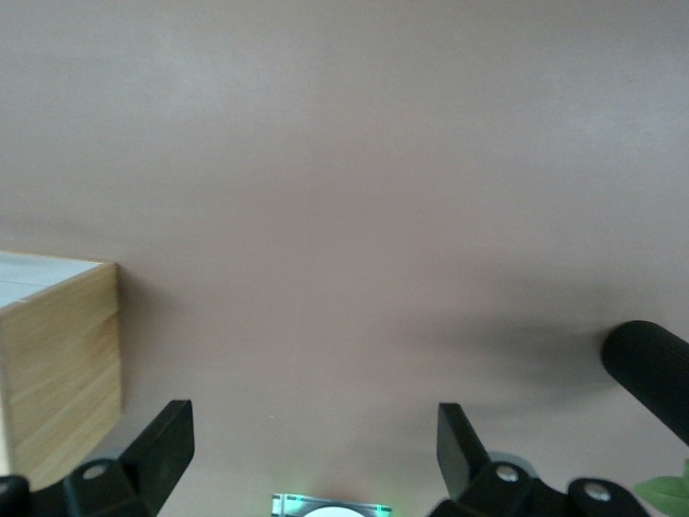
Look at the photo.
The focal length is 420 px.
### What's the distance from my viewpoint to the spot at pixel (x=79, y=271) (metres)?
0.537 m.

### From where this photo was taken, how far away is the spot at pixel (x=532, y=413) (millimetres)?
617 mm.

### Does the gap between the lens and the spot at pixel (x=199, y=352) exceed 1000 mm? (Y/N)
N.

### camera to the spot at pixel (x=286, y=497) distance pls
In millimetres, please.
678 mm.

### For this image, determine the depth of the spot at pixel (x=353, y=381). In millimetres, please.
617 mm.

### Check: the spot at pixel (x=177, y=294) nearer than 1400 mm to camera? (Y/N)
Y.

